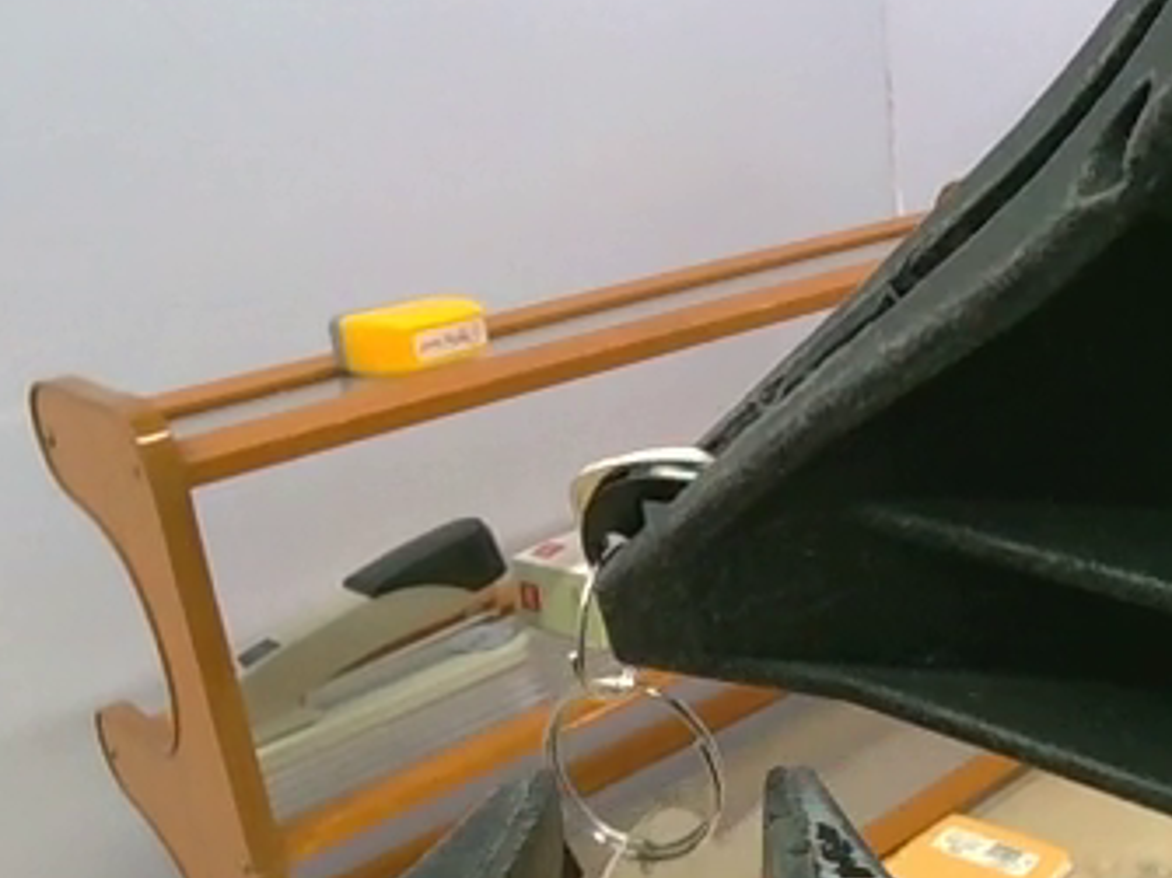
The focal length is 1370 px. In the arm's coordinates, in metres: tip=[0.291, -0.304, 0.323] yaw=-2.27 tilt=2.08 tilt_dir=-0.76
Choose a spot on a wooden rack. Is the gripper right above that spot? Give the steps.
Wooden rack: at (124, 463)
Where the gripper would land: (659, 800)
Offset right in the picture ≈ -0.174 m
Offset up in the picture ≈ 0.263 m
Picture right, in the arm's axes = (cos(yaw), sin(yaw)) = (cos(-2.27), sin(-2.27)) = (-0.644, -0.765)
Picture up, in the arm's axes = (-sin(yaw), cos(yaw)) = (0.765, -0.644)
Move = offset right · picture right + offset up · picture up = -0.174 · (-0.644, -0.765) + 0.263 · (0.765, -0.644) = (0.313, -0.036) m
Target = tip + move = (0.291, -0.304) + (0.313, -0.036) = (0.604, -0.340) m
Distance to move = √(0.313² + (-0.036)²) = 0.315 m
Lined up (within 0.02 m)? 0.315 ≥ 0.02, so no
